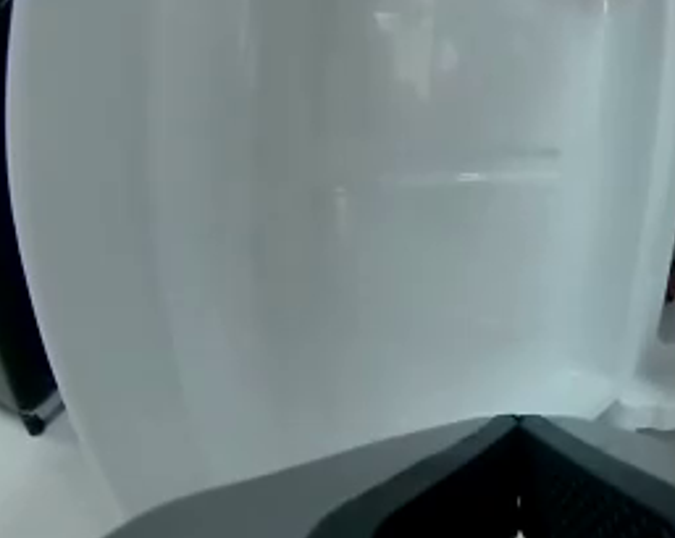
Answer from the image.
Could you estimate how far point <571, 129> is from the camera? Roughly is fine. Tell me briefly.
Around 19 cm.

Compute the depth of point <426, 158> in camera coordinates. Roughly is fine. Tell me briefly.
18 cm from the camera.

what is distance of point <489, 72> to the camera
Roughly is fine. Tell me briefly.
Roughly 17 cm.

